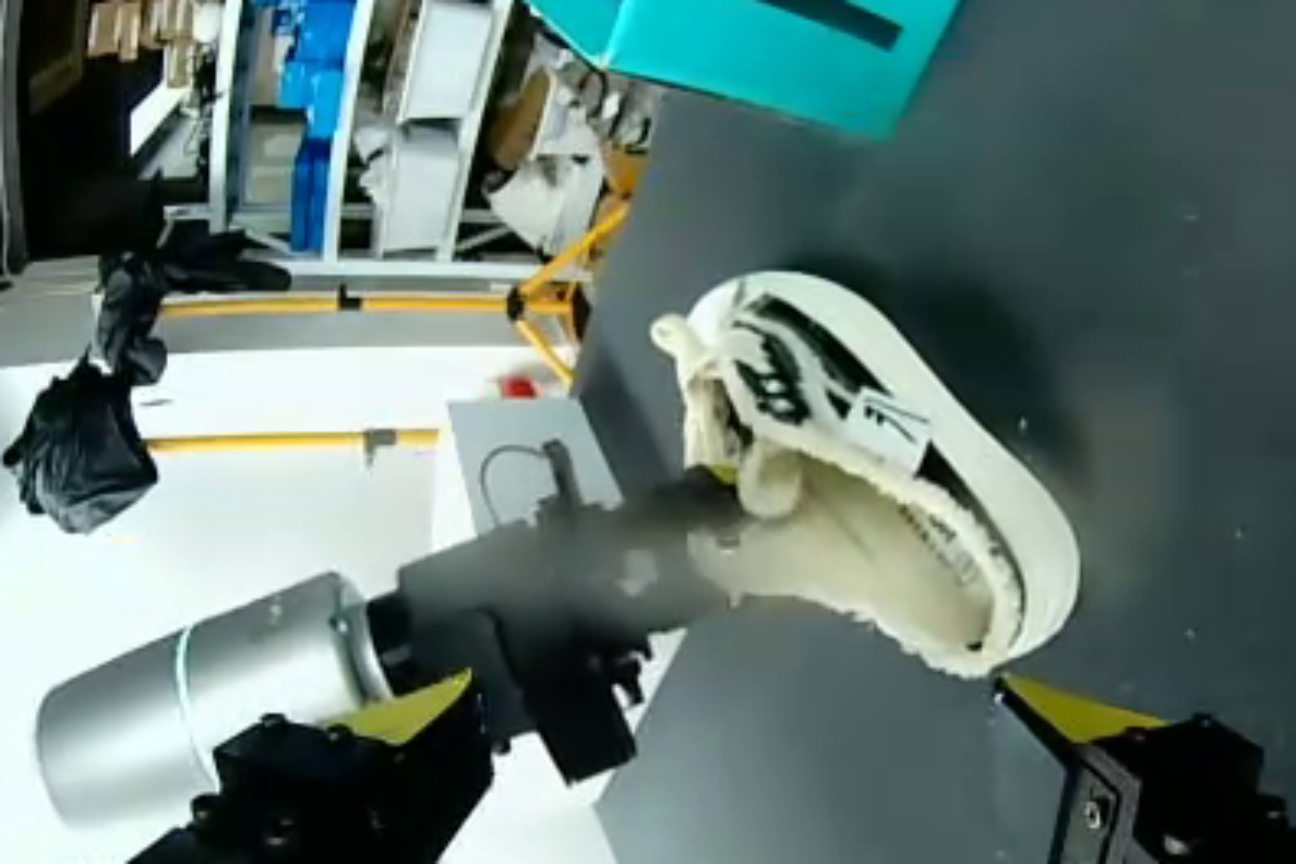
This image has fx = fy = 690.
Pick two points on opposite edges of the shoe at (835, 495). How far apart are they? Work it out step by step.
True size ≈ 12.1 cm
Edge pixels: (731, 593), (947, 392)
Size in the image = sqrt((947 - 731)^2 + (593 - 392)^2) = 295 px
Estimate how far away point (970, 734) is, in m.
0.294
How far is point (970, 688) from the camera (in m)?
0.295
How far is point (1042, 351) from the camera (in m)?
0.261
